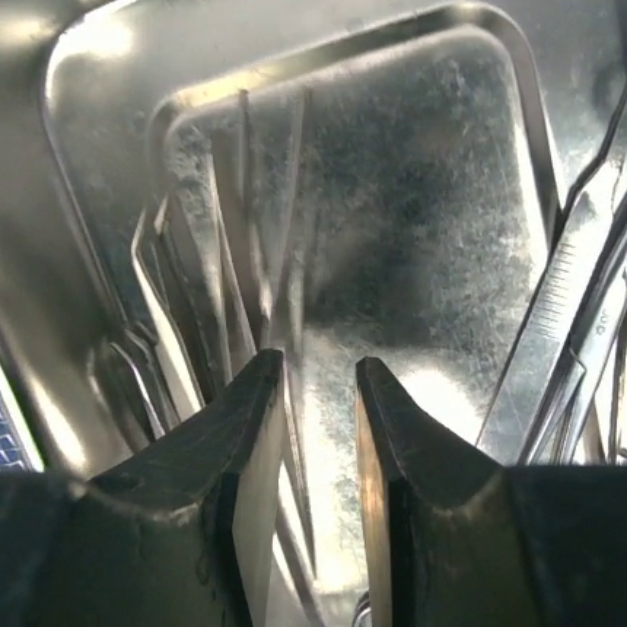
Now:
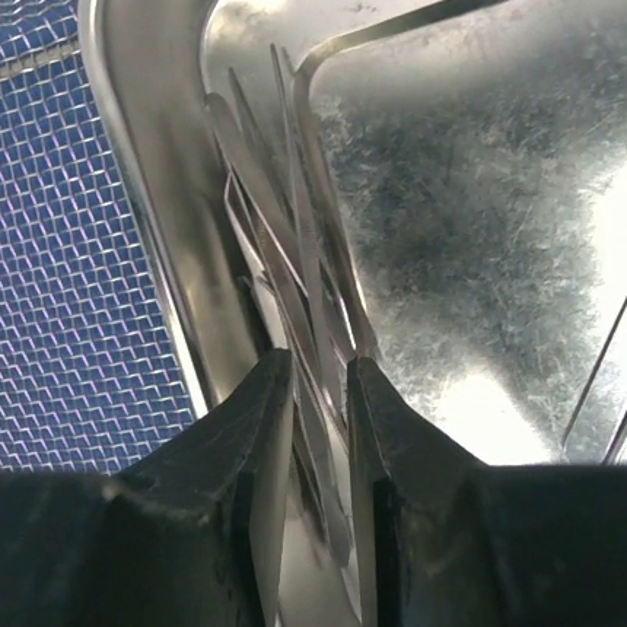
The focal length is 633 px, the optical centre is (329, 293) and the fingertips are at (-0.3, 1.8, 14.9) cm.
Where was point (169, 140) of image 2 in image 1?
[3, 215]
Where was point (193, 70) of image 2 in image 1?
[34, 127]
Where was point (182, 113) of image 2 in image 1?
[21, 179]
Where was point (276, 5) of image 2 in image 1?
[120, 54]
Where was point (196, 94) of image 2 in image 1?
[39, 153]
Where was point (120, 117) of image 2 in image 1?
out of view
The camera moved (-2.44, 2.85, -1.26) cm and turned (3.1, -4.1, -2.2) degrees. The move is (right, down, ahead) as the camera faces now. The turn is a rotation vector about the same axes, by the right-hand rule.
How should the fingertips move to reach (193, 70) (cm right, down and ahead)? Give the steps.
Same point in image 1: (34, 127)
Lens distortion: small
With the camera's turn undone = (34, 127) rotated by (-3.1, 4.1, 2.2) degrees = (96, 158)
Disparity in x = 96 - 193 = -97 px
Pixels from centre = 96 - 329 = -233 px
Depth = (focal length * move right - pixels from centre * move ahead) / disparity = (633 * (-2.44) - (-233) * (-1.26)) / (-97) = (-1544.52 - 293.58) / (-97) = -1838.1 / (-97) = 18.9 cm
Right of the camera = (x - centre x) * depth / focal length = (193 - 329) * 18.9 / 633 = -4.1 cm
Down from the camera = (y - centre y) * depth / focal length = (70 - 293) * 18.9 / 633 = -6.7 cm
From the fingertips = (right, down, depth) - fingertips = (-4.1, -6.7, 18.9) - (-0.3, 1.8, 14.9) = (-3.8, -8.5, 4.0) cm
Between the fingers? no
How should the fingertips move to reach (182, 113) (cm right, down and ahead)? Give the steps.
Same point in image 1: (21, 179)
Lens distortion: small
With the camera's turn undone = (21, 179) rotated by (-3.1, 4.1, 2.2) degrees = (81, 207)
Disparity in x = 81 - 182 = -101 px
Pixels from centre = 81 - 329 = -248 px
Depth = (focal length * move right - pixels from centre * move ahead) / disparity = (633 * (-2.44) - (-248) * (-1.26)) / (-101) = (-1544.52 - 312.48) / (-101) = -1857 / (-101) = 18.4 cm
Right of the camera = (x - centre x) * depth / focal length = (182 - 329) * 18.4 / 633 = -4.3 cm
Down from the camera = (y - centre y) * depth / focal length = (113 - 293) * 18.4 / 633 = -5.2 cm
From the fingertips = (right, down, depth) - fingertips = (-4.3, -5.2, 18.4) - (-0.3, 1.8, 14.9) = (-4.0, -7.0, 3.5) cm
Between the fingers? no
